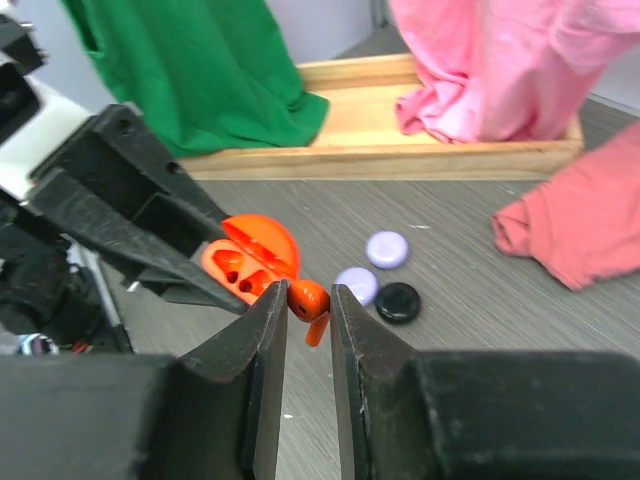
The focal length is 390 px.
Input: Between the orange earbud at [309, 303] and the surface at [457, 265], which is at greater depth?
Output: the surface at [457, 265]
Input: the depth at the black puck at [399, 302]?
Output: 41.7 cm
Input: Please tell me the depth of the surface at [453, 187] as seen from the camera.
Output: 51.5 cm
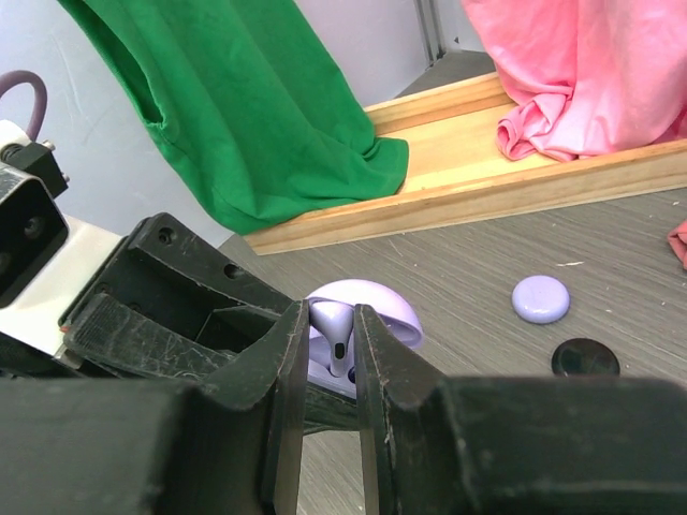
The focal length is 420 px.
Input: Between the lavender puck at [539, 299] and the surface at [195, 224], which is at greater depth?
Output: the surface at [195, 224]
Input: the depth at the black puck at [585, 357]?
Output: 34.0 cm
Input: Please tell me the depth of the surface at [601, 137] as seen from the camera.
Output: 45.2 cm
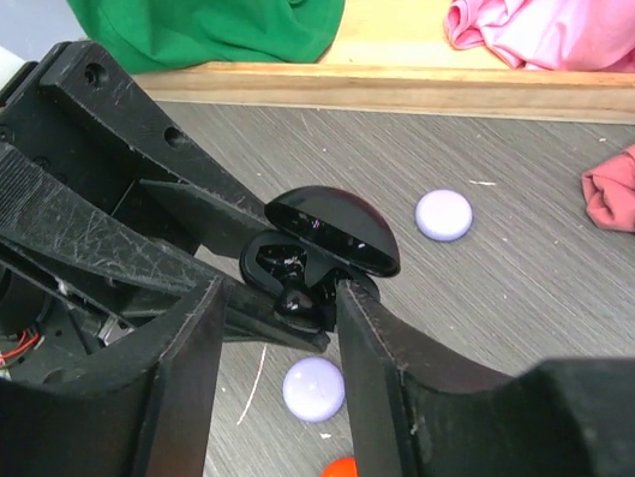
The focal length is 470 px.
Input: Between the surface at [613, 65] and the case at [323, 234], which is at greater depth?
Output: the surface at [613, 65]
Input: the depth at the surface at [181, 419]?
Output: 9.5 cm
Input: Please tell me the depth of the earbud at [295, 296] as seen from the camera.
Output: 14.8 cm
